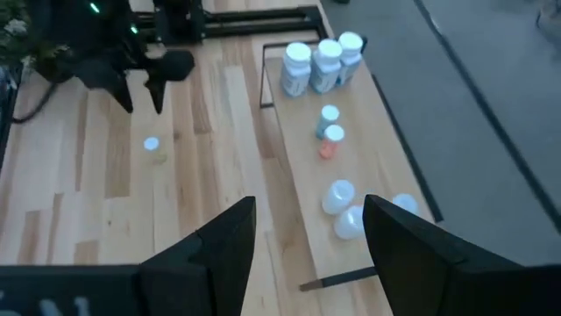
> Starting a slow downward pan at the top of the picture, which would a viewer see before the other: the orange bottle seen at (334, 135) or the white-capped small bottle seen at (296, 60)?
The white-capped small bottle.
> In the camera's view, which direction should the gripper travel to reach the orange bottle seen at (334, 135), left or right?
Right.
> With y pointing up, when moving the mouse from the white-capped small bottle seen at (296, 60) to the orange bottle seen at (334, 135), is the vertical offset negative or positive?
Negative.
